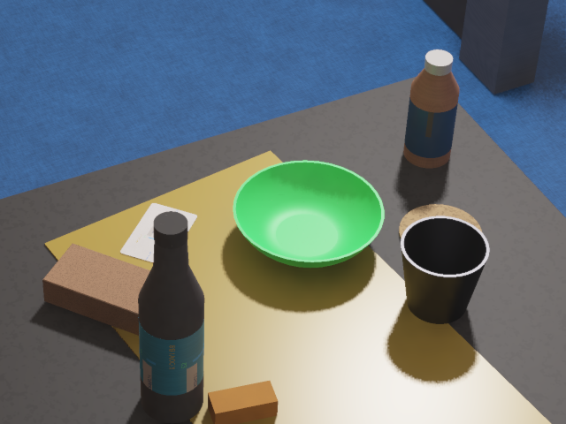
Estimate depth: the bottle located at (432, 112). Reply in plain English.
I'd estimate 1.78 meters.
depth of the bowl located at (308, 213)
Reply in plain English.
1.76 meters, roughly.
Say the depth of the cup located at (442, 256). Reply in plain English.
Its depth is about 1.67 meters.
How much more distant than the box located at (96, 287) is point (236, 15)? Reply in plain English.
1.54 meters more distance.
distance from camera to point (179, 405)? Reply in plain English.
It's 1.52 meters away.
